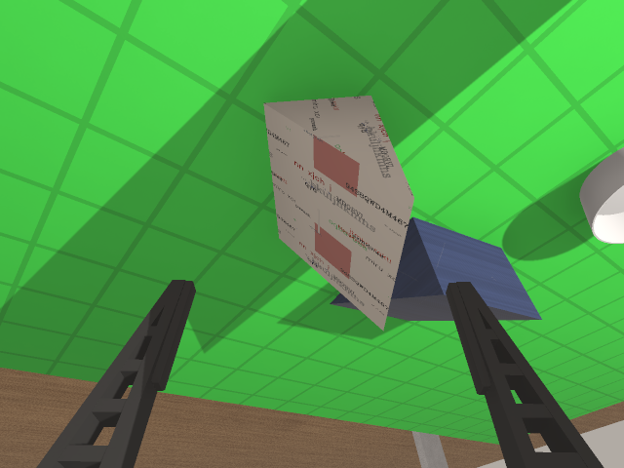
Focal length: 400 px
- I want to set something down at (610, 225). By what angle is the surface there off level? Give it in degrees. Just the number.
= 76
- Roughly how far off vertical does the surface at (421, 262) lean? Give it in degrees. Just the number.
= 0
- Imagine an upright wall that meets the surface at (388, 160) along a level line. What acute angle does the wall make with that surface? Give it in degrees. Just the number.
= 0
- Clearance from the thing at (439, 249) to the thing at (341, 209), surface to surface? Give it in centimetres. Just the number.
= 3
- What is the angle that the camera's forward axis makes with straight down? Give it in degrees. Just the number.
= 48
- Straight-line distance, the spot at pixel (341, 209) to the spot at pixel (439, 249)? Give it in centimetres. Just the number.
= 9
